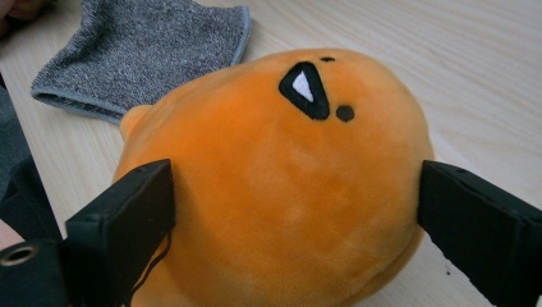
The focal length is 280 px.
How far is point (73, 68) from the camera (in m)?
0.234
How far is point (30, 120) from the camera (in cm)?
24.3
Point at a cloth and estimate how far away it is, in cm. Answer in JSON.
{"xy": [146, 45], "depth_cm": 24.6}
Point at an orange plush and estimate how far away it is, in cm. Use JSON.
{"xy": [290, 137], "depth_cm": 8.6}
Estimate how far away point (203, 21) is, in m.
0.231
